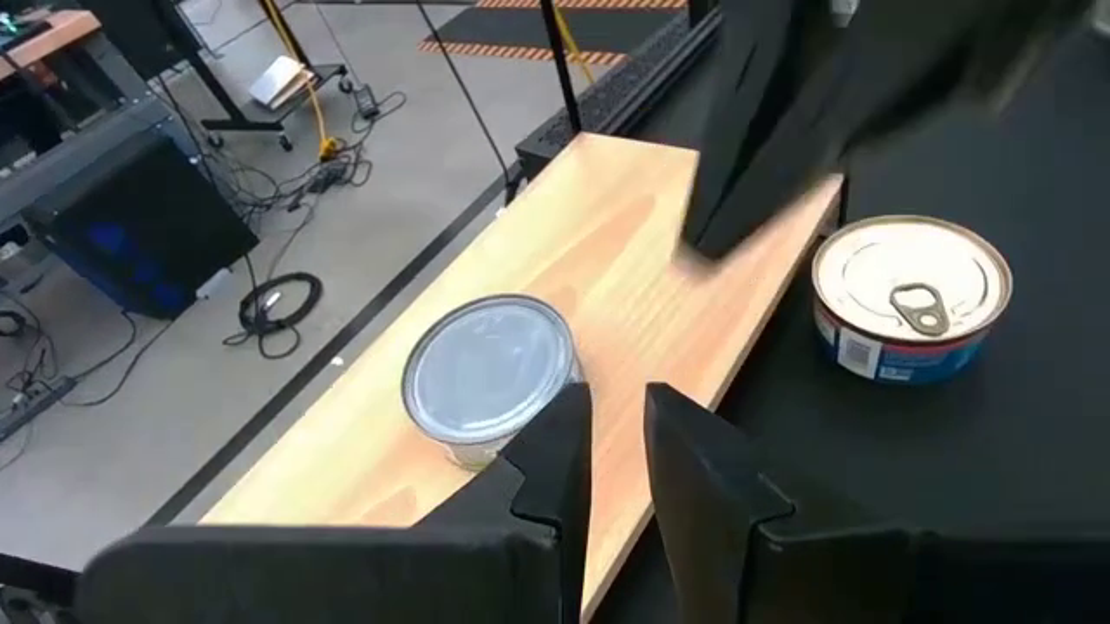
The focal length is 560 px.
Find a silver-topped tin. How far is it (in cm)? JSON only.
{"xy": [491, 368], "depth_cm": 26.5}
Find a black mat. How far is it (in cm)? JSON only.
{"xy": [1024, 432], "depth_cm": 25.6}
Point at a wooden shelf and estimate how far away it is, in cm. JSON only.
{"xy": [651, 285], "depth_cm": 31.8}
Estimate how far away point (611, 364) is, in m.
0.29
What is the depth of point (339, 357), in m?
1.65
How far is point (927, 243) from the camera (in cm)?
28.9
